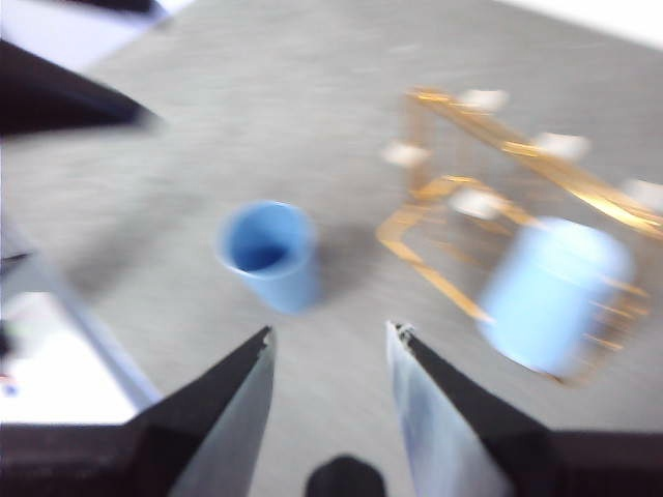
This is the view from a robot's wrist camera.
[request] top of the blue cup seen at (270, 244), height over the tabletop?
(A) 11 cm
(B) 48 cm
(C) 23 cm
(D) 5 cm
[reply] (A)
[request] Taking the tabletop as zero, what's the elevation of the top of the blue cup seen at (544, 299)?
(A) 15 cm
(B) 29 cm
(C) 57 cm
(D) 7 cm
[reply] (A)
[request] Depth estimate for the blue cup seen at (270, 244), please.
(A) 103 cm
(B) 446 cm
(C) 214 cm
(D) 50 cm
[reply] (D)
